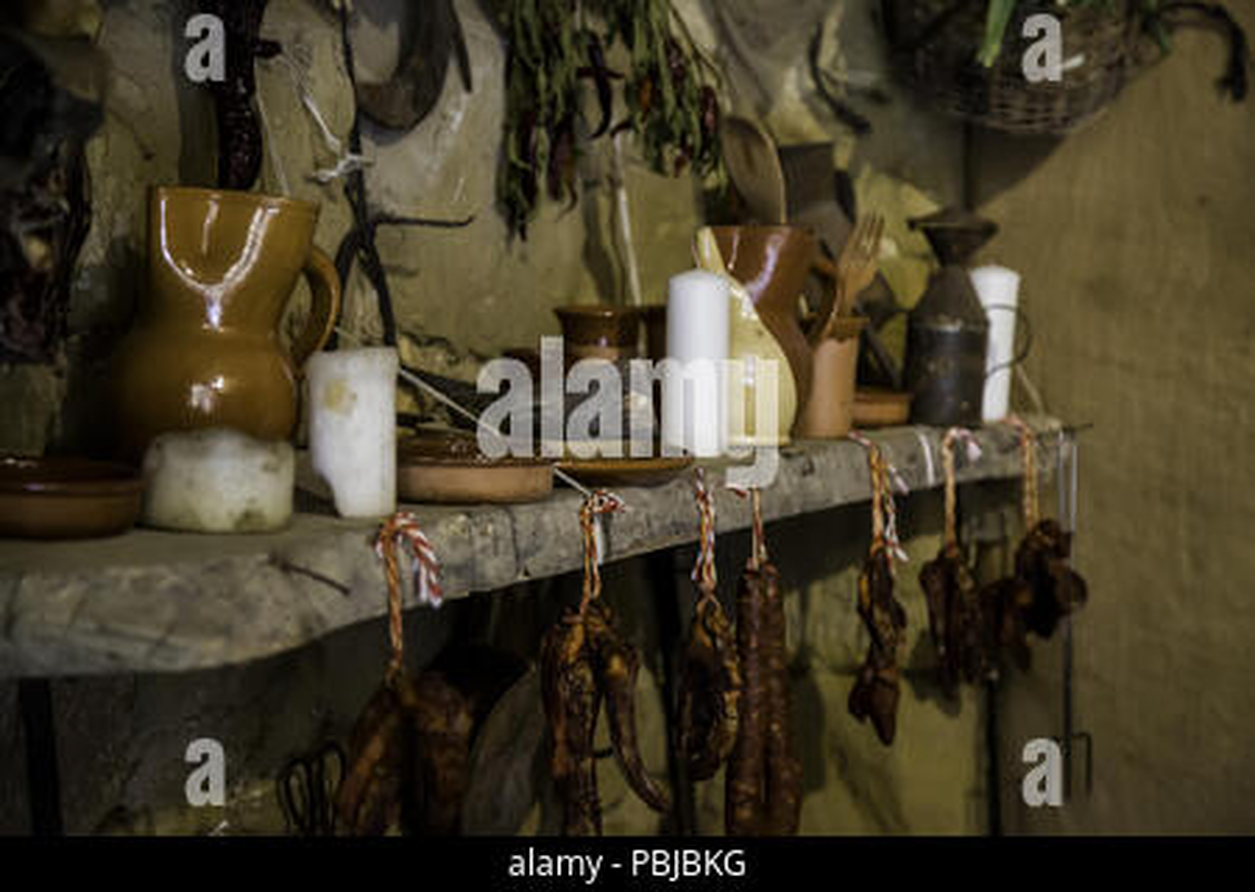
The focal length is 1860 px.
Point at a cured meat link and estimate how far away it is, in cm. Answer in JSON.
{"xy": [573, 723], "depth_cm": 166.5}
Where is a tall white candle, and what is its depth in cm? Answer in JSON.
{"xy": [695, 366], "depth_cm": 188.7}
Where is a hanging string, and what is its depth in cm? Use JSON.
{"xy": [394, 578], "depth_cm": 148.2}
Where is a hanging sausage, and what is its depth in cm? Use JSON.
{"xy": [762, 706], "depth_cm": 183.3}
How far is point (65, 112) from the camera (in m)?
1.442
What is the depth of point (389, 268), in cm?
196.4
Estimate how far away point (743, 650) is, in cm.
183.3
